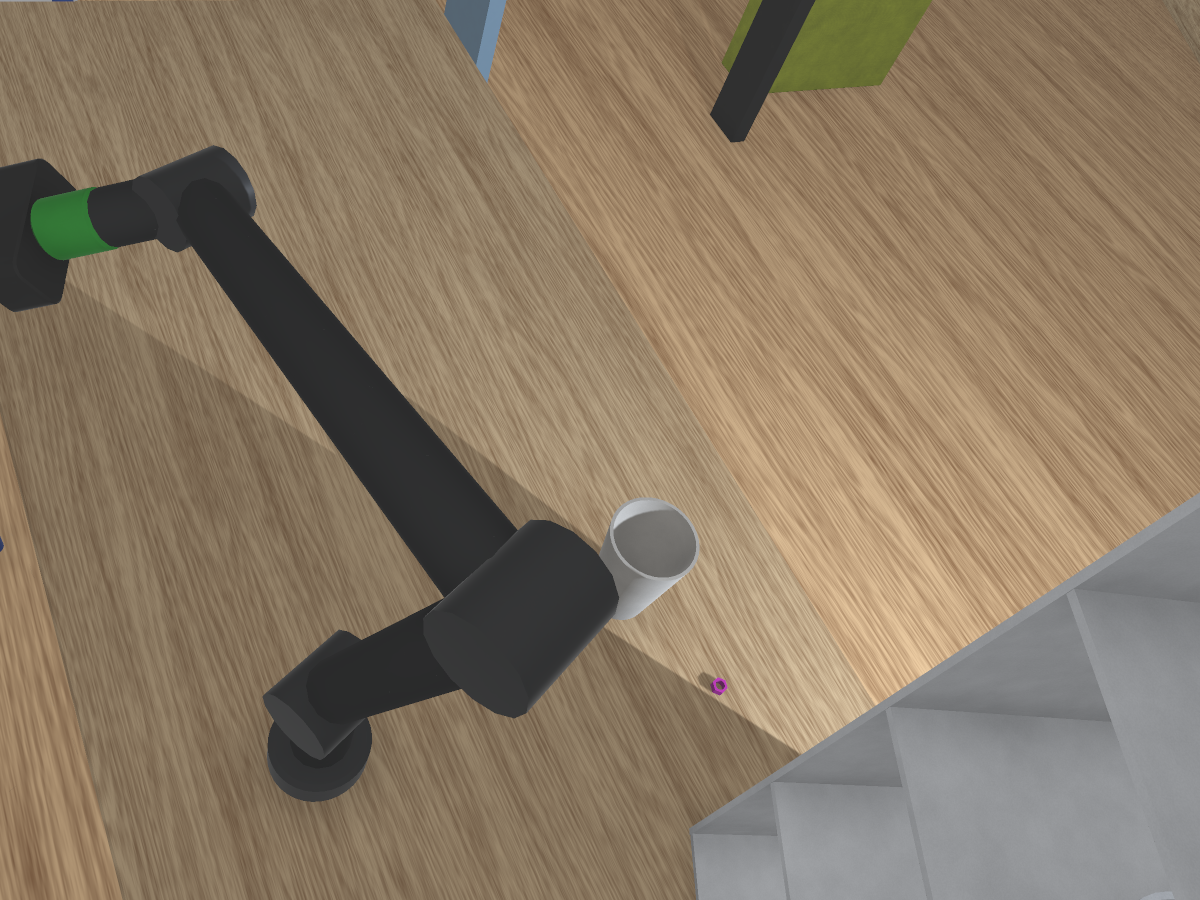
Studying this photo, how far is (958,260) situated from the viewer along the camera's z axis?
2698 millimetres

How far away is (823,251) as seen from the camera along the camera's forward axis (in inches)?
99.74

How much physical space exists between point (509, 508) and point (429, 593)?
0.118 m

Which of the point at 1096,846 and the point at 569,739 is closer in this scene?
the point at 1096,846

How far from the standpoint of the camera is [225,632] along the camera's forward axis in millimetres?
750

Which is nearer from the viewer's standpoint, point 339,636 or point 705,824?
point 339,636

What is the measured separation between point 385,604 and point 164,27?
78.9 cm

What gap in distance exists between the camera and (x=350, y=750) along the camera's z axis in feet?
2.275

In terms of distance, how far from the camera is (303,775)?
2.213 ft

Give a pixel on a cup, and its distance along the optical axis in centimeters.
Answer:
(648, 550), 86.1 centimeters

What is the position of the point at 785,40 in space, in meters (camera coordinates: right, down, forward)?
(0.479, -1.057, 2.438)

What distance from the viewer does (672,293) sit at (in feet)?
7.426

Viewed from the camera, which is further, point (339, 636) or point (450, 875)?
point (450, 875)

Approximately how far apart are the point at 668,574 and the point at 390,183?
0.575 meters

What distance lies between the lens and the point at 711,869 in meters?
0.753

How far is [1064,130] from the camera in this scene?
3348 mm

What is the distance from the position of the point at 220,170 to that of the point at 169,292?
11.52 inches

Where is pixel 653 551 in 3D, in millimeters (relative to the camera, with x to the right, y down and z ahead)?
(49, 92, 858)
